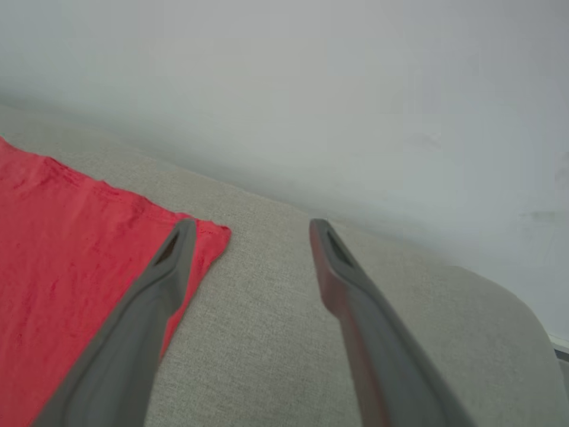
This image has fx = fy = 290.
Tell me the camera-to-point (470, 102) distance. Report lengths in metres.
0.349
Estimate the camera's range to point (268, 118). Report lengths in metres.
0.431
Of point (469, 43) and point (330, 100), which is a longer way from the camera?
point (330, 100)
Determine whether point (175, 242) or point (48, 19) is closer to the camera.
point (175, 242)
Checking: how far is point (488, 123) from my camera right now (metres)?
0.362
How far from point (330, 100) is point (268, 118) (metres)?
0.094
